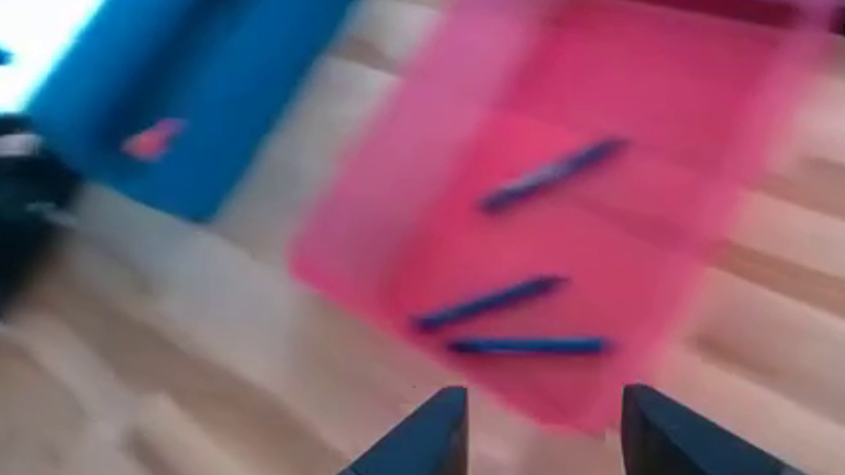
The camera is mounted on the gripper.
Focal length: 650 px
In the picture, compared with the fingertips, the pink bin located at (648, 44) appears higher.
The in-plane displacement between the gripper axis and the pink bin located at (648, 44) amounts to 80 millimeters to the right and 66 millimeters up.
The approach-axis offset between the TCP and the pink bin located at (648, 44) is 308 millimeters.
